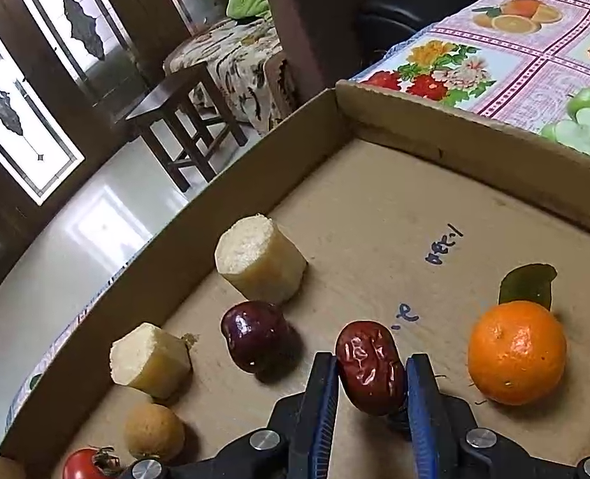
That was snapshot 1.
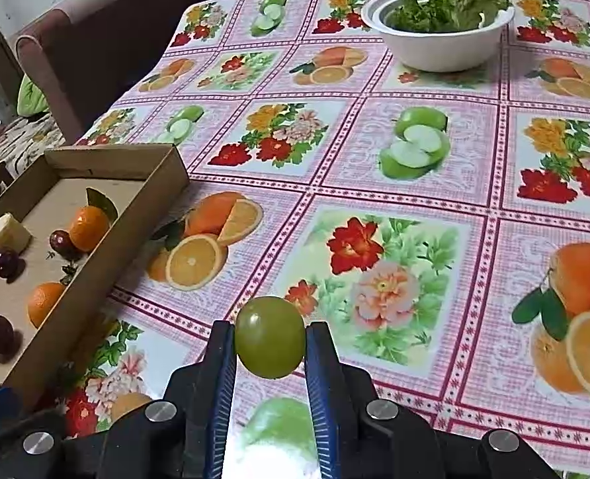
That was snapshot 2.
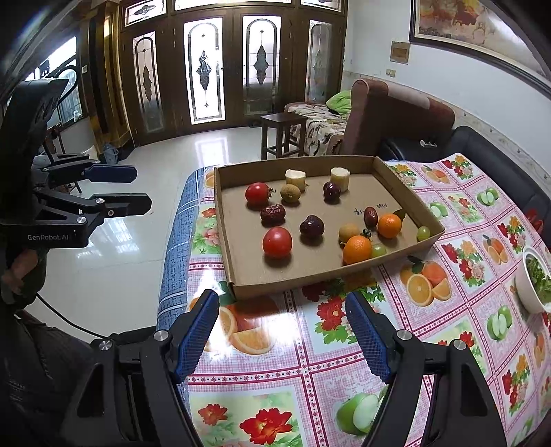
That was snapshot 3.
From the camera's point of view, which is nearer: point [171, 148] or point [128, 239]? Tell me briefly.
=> That would be point [128, 239].
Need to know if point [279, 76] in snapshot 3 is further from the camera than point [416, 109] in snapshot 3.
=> yes
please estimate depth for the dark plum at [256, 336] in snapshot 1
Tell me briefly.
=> The depth is 5.8 inches.
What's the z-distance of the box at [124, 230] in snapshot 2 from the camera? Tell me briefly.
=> 10.3 inches or so.
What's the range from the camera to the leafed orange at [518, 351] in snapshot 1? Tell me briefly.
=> The leafed orange at [518, 351] in snapshot 1 sits about 3.9 inches away.
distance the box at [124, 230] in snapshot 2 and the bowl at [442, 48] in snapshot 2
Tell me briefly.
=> approx 11.4 inches
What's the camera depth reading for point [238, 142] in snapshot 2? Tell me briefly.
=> About 13.7 inches from the camera.
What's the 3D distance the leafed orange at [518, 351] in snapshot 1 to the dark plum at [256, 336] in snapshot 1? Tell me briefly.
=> Just about 3.7 inches.
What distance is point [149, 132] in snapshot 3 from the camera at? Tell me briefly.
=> About 95.6 inches.
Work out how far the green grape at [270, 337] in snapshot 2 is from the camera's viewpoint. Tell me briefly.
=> Its depth is about 4.5 inches.
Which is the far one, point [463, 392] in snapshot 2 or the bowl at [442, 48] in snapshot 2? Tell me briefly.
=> It would be the bowl at [442, 48] in snapshot 2.
